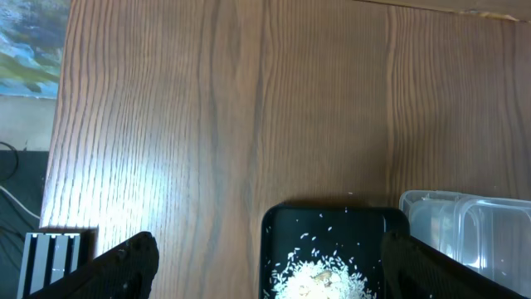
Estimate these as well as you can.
Would a 0.095 m advance of the TCP along its approach vector fall short of the black tray at column 360, row 224? True or false?
=> True.
Left or right: where is the black tray at column 360, row 224 relative to the jaws?
=> right
